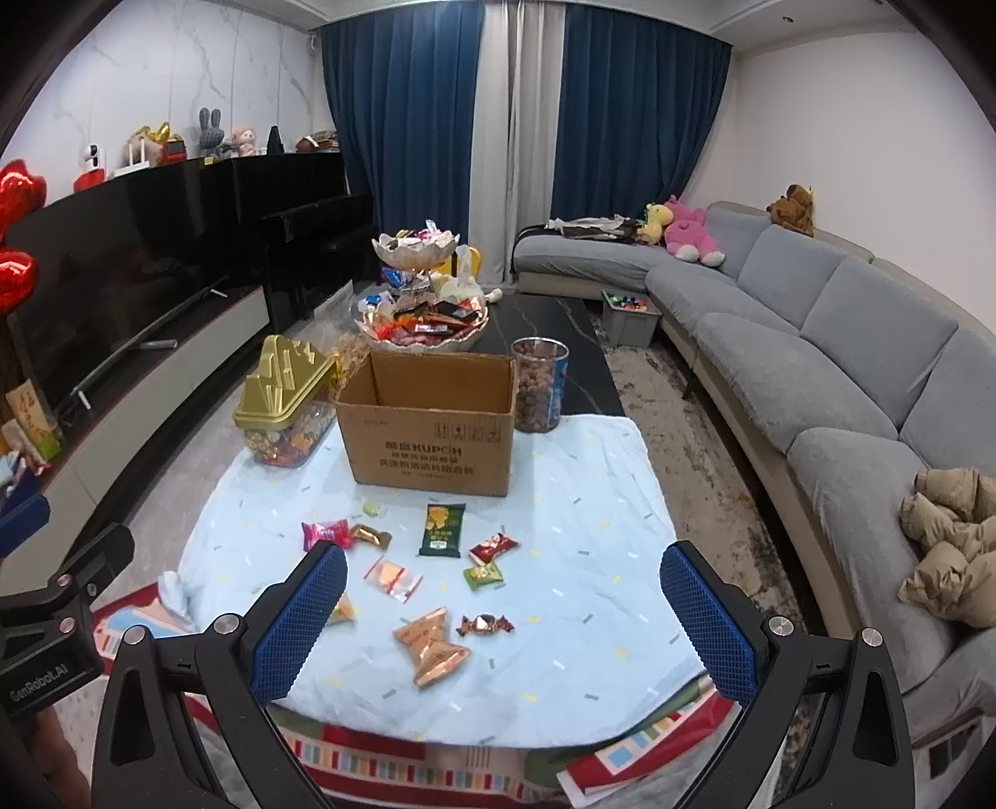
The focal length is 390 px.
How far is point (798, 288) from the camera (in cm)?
132.4
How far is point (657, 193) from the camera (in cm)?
227.3
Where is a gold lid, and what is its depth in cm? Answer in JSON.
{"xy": [288, 374], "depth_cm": 54.5}
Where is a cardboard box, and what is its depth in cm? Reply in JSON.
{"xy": [430, 422], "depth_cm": 46.1}
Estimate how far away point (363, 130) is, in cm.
200.7
